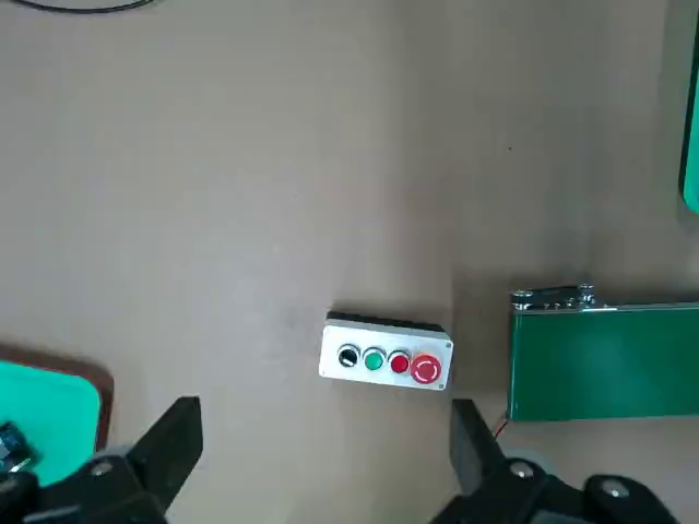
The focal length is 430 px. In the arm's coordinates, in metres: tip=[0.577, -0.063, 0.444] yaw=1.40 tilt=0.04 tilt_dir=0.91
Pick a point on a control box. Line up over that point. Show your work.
Control box: at (384, 354)
Spot straight below the gripper: (340, 258)
Offset right in the picture: about 0.057 m
Offset up in the picture: about -0.116 m
Picture right, in the arm's axes = (cos(yaw), sin(yaw)) = (cos(1.40), sin(1.40)) = (0.170, 0.985)
Picture up, in the arm's axes = (-sin(yaw), cos(yaw)) = (-0.985, 0.170)
Move = offset right * picture right + offset up * picture up = 0.057 * (0.170, 0.985) + (-0.116) * (-0.985, 0.170) = (0.124, 0.036) m
Goal = tip + move = (0.577, -0.063) + (0.124, 0.036) = (0.701, -0.027) m
Distance to move = sqrt(0.124^2 + 0.036^2) = 0.129 m
Lined up before the move (within 0.02 m)? 0.129 >= 0.02, so no
